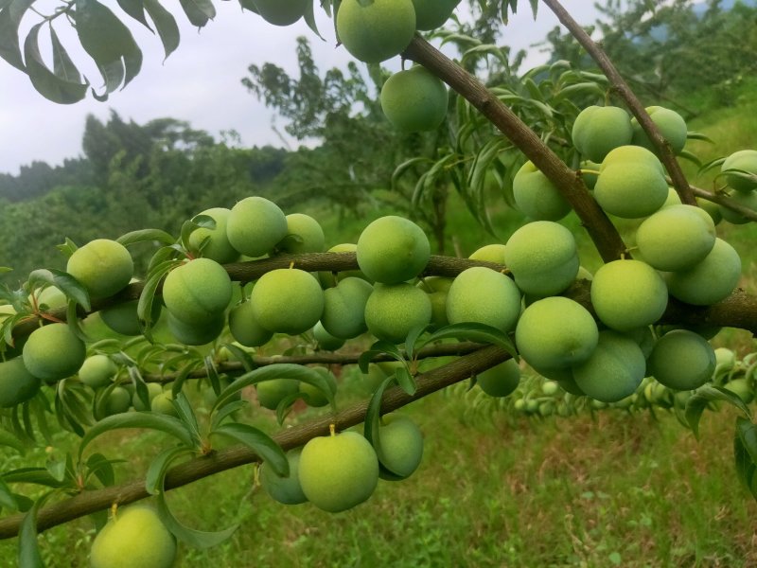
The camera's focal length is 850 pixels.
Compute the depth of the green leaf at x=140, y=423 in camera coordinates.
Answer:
18.2 inches
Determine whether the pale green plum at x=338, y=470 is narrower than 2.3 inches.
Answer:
yep
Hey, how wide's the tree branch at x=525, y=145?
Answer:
0.5 inches
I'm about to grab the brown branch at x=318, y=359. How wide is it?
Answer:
0.3 inches
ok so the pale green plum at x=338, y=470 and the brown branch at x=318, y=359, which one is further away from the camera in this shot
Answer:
the brown branch
